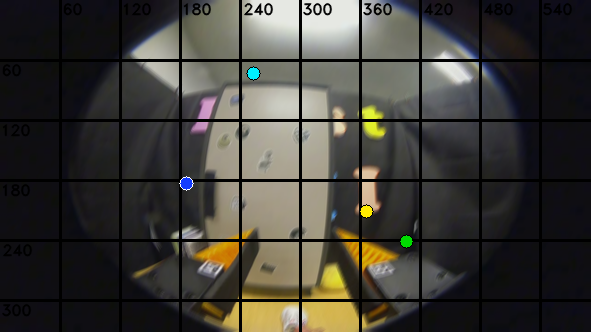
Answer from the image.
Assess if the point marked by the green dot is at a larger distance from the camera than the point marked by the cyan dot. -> no
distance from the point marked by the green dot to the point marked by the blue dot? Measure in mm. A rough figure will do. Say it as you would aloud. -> one thousand three hundred eighty-one millimetres
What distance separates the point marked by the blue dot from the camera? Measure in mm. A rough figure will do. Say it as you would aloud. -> seven hundred thirty-two millimetres
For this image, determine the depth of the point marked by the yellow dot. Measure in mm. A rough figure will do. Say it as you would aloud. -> seven hundred thirty millimetres
